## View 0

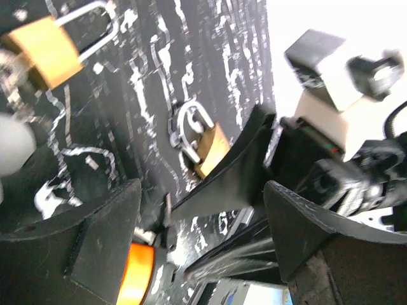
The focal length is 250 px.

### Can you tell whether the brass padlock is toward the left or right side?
left

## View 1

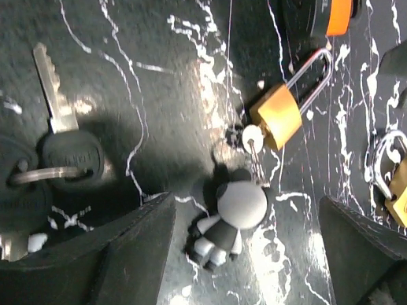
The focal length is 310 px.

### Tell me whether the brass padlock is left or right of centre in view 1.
right

